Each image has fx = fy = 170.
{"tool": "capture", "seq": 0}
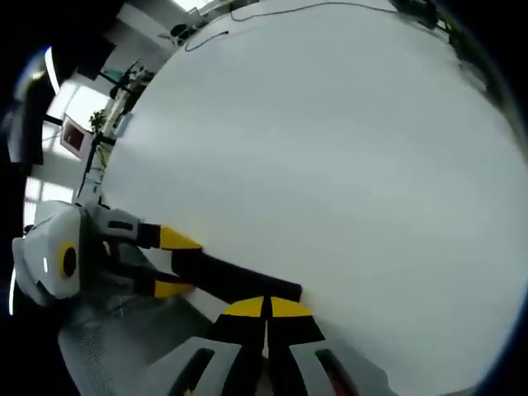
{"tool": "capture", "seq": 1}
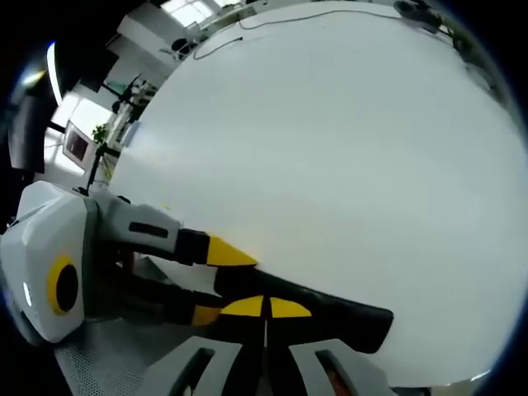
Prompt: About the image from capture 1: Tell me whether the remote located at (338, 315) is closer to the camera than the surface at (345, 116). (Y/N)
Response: Y

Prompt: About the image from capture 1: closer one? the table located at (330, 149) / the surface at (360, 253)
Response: The surface at (360, 253)

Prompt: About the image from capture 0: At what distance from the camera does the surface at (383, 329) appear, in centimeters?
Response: 9.5 cm

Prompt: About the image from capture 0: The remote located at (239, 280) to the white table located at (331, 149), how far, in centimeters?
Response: 14.0 cm

